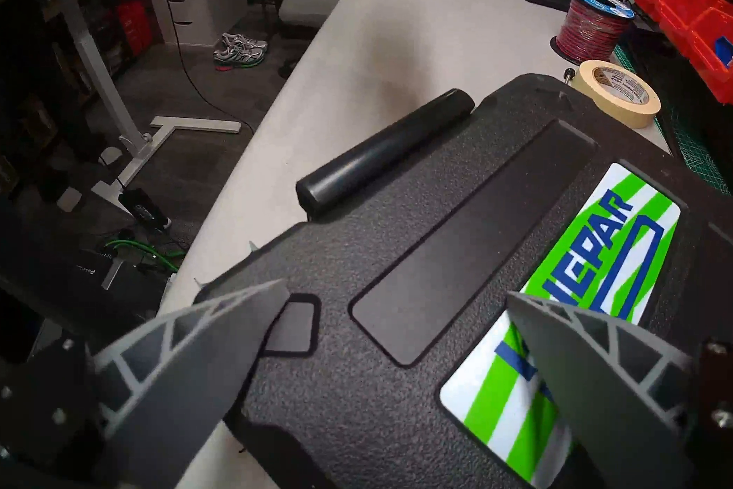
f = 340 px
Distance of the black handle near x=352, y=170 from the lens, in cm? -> about 14.5 centimetres
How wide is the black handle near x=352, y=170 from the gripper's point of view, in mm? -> about 16 millimetres
